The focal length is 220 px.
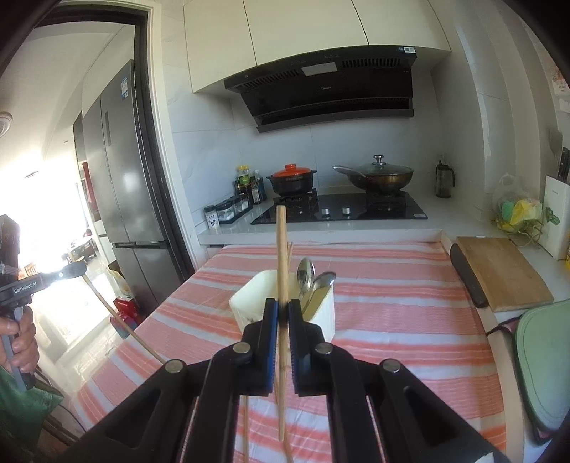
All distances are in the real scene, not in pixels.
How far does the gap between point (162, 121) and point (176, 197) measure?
35.7 centimetres

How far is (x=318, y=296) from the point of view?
36.9cm

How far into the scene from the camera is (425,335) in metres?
0.338

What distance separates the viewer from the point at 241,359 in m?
0.071

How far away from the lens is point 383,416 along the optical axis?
0.048 m

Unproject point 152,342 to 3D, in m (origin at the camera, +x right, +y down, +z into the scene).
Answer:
(-0.330, 0.248, 0.452)

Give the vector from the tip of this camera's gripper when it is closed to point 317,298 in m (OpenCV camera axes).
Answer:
(0.061, 0.054, 0.238)

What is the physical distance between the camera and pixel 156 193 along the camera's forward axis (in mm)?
873

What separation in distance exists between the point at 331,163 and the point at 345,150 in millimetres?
115

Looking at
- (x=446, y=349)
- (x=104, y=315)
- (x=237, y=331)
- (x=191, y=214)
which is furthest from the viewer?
(x=104, y=315)

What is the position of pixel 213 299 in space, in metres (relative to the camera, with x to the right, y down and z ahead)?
(-0.194, 0.153, 0.593)

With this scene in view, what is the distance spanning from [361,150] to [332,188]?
0.959 feet

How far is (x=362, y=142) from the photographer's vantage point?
107.6 centimetres

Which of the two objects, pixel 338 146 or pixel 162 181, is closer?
pixel 162 181

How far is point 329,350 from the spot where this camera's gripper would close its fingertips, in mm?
57

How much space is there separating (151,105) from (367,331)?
1.113 m

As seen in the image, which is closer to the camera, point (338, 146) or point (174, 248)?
point (174, 248)

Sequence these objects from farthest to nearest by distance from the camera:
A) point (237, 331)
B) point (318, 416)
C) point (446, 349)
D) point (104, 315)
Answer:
point (104, 315) > point (237, 331) > point (446, 349) > point (318, 416)

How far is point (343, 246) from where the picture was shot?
742 mm

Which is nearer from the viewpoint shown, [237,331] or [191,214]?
[237,331]

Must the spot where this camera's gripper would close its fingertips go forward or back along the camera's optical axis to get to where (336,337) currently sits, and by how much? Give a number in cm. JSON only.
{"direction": "forward", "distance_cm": 27.1}

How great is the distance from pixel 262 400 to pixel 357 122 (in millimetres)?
1285

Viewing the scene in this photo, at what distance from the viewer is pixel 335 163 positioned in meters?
1.187

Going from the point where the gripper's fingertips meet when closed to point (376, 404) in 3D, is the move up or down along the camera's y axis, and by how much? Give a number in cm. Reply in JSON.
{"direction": "down", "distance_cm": 1.8}

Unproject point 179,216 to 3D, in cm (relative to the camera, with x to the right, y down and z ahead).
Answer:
(-45.2, -13.3, 89.3)

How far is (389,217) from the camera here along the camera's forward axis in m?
0.774

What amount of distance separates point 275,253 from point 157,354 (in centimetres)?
52.1
